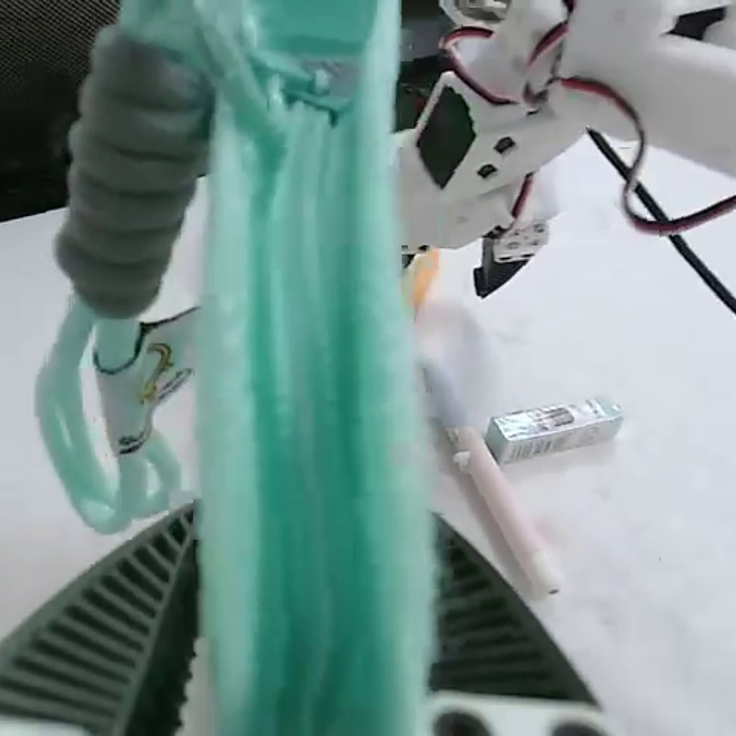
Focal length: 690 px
Determine the length of the small boxed eraser near (552, 431). (in cm)
Answer:
6.1
Not the length, the width: how wide is the small boxed eraser near (552, 431) in cm?
Answer:
2.0
Find the depth of the small boxed eraser near (552, 431). (in cm)
Answer:
30.6
